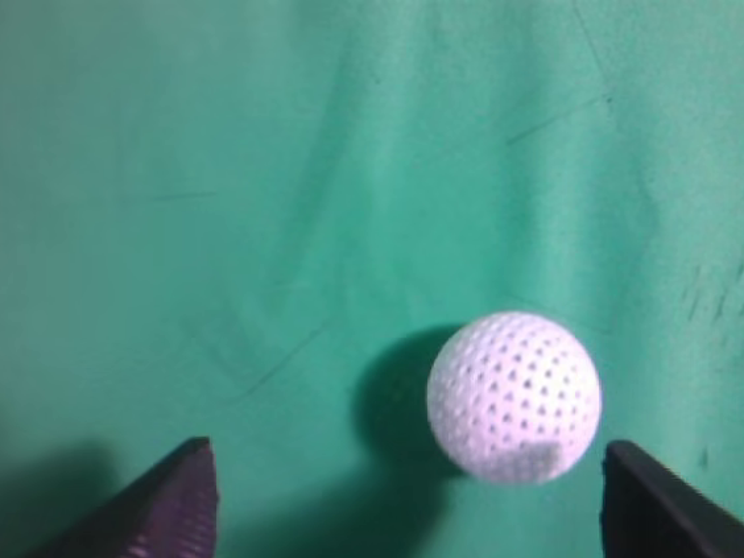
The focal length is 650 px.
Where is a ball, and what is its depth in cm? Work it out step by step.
Location: (513, 396)
Edges: (426, 397), (600, 397)
Size in pixels = 600 - 426 = 174 px
True size: about 4.1 cm
Distance = focal length * true size / size in pixels = 650 * 4.1 / 174 = 15.3 cm
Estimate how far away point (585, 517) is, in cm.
17.7
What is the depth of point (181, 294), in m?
0.20
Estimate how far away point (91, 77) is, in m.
0.20
